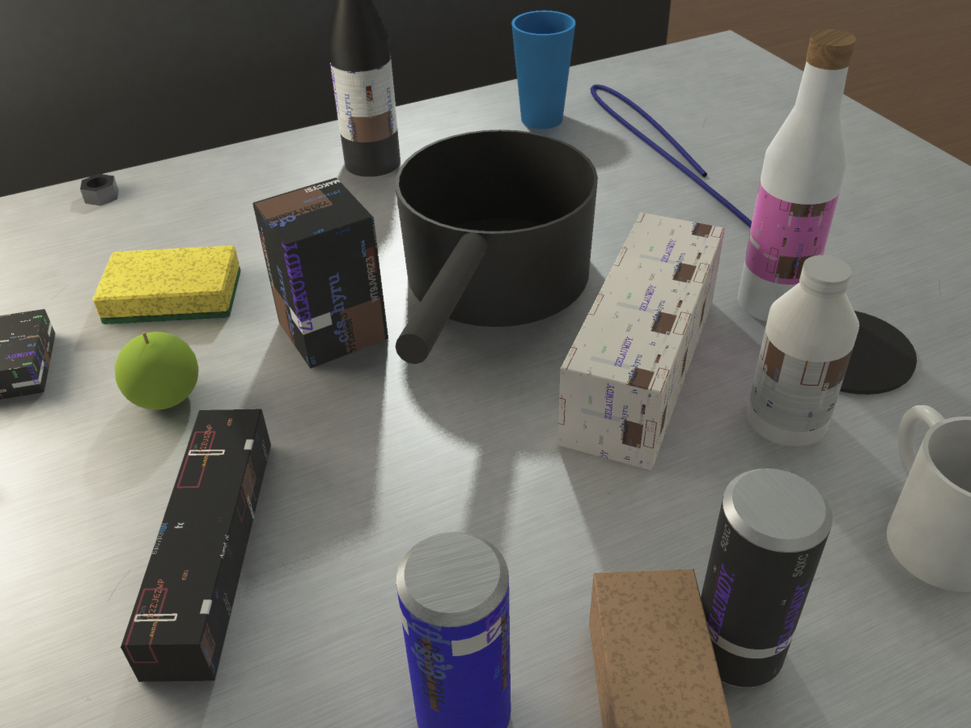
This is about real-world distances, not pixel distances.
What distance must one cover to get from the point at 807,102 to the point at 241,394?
47.6 cm

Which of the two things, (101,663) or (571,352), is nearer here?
(101,663)

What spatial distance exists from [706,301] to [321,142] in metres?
0.499

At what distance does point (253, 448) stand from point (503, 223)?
0.366m

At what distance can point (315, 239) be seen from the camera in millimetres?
676

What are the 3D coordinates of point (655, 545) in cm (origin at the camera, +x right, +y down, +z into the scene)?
(11.1, 11.9, 60.6)

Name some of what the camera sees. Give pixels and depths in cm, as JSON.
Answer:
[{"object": "box", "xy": [639, 340], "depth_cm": 64.3}]

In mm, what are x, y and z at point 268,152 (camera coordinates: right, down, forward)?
(-239, -232, 1017)

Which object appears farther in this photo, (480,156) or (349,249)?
(480,156)

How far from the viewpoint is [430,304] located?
0.613m

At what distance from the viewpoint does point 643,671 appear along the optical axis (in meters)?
0.480

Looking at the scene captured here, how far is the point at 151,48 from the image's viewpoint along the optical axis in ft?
3.565

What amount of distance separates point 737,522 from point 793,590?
49 millimetres

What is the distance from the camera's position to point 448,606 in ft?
1.374

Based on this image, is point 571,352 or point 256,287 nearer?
point 571,352

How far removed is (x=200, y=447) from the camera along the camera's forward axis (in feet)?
2.065

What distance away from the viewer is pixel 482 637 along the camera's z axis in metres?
0.429

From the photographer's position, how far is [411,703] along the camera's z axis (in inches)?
20.76
